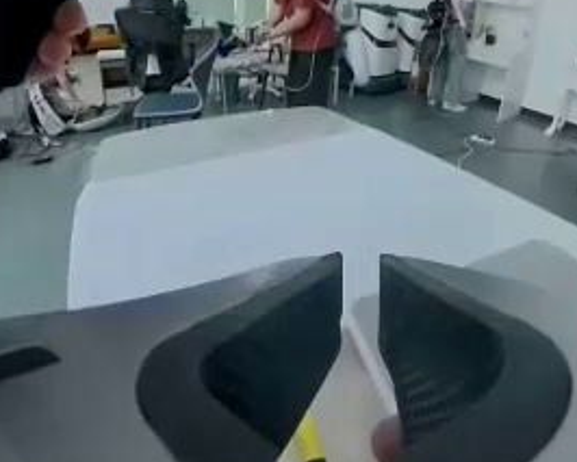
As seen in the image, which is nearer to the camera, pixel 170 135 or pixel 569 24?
pixel 170 135

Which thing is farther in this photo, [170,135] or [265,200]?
[170,135]

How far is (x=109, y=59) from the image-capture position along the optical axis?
8.296 ft

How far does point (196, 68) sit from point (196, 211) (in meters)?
1.27

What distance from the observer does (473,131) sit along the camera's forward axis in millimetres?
2392

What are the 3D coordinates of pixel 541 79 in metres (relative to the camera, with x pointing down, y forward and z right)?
(-1.303, 2.328, 2.439)

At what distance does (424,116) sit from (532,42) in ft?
4.52

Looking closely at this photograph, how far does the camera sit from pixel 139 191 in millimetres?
556

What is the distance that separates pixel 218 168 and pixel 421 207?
37.8 cm

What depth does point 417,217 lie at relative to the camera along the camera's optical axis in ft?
1.60

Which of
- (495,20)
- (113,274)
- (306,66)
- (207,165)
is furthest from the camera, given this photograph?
(495,20)

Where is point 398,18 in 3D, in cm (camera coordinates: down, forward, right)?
(-226.2, 289.3, 115.2)

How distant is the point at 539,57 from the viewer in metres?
2.24

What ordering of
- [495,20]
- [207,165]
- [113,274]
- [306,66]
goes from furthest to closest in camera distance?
[495,20] > [306,66] > [207,165] > [113,274]

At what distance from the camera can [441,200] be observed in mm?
518

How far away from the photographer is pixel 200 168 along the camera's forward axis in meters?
0.63

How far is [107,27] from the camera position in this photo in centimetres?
551.9

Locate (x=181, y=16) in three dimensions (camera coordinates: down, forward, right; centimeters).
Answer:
(-132.9, 184.6, -78.0)

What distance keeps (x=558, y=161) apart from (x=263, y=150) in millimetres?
2402

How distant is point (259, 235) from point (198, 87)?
133.0cm

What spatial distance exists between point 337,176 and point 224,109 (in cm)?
240.6

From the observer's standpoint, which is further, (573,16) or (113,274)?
(573,16)

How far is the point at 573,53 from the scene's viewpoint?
193.6 cm
